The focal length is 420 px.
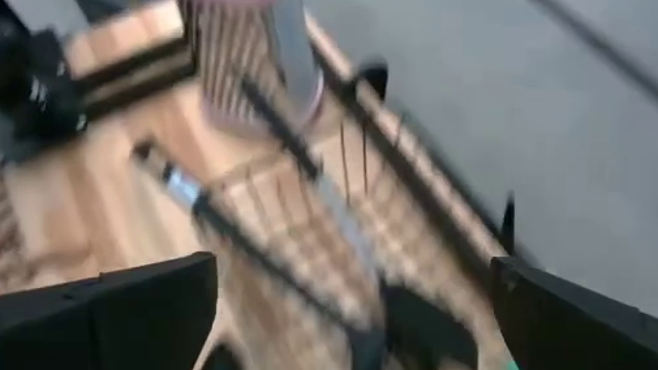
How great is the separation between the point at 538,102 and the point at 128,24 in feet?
4.88

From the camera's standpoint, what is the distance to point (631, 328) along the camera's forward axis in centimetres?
6.9

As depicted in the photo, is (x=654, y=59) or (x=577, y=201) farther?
(x=654, y=59)

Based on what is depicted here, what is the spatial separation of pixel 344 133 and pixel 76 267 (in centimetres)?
35.7

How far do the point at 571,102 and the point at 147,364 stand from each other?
186.5 cm

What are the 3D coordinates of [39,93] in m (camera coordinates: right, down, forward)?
(-0.353, -0.112, 0.508)

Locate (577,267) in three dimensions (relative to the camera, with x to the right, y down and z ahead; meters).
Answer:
(0.777, 0.259, 1.327)

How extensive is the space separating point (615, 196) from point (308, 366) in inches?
56.26

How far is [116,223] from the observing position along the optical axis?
0.50 m

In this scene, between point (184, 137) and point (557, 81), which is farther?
point (557, 81)

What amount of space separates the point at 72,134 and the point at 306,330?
0.40 meters

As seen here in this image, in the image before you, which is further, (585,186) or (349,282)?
(585,186)

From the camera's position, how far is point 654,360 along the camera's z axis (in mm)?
62

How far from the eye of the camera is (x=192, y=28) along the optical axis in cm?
44.2

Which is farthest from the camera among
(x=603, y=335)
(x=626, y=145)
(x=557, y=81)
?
(x=557, y=81)

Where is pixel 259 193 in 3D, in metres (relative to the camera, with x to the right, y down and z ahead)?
(-0.084, 0.011, 0.512)

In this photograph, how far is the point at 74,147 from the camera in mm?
552

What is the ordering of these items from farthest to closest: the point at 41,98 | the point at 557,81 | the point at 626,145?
the point at 557,81, the point at 626,145, the point at 41,98

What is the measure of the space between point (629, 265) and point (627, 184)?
0.30m

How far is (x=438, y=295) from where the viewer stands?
447 millimetres

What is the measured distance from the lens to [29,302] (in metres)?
0.06

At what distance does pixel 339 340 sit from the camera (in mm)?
428

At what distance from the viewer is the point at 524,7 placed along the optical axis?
1894 millimetres
